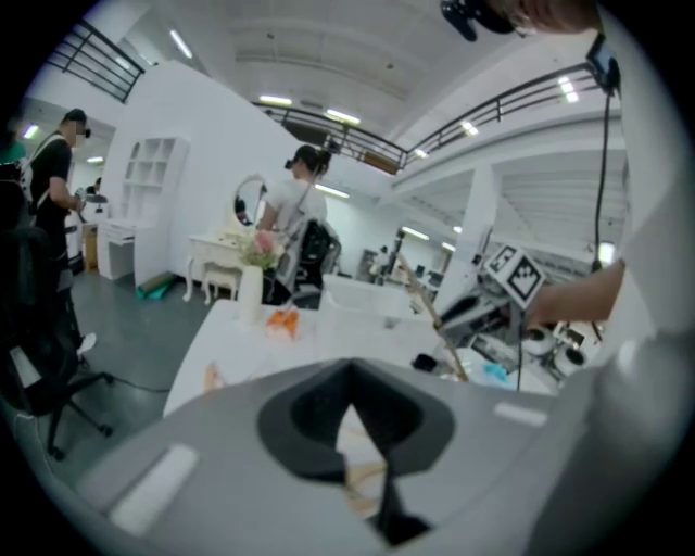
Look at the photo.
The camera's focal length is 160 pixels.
When you look at this photo, can you tell me which of the two, the spot at pixel column 455, row 143 or the spot at pixel column 352, row 177, is positioned farther away from the camera that took it?

The spot at pixel column 352, row 177

What distance separates the spot at pixel column 408, row 361 from the camera (cm)? Roughly is fine. Spell it out.

Fifty centimetres

What's the range from the camera to the spot at pixel column 379, row 172 (cm)? Roughly is fine. Spell it out.

Three hundred twenty-nine centimetres

Report the point-to-point distance between the spot at pixel column 352, row 177 and the spot at pixel column 455, row 143. (in cm) Roughly is fine. Spell it out.

Two hundred nineteen centimetres

What depth would a depth sensor at the camera report for the spot at pixel column 211, row 255 (cm)? Roughly is fine. Spell it out.

One hundred forty-one centimetres

What's the distance from my viewpoint to the spot at pixel column 356, row 299 (cm)? Roughly is fine. Spell it out.

Sixty-five centimetres

How far away from the viewer does the spot at pixel column 462, row 180 sit (cm)? Roughly is fine. Spell it out.

One hundred seventy-nine centimetres

How far is the spot at pixel column 356, row 299 from the spot at pixel column 211, row 255 (cm)? Roughly is fine. Spell it out.

One hundred seventy centimetres

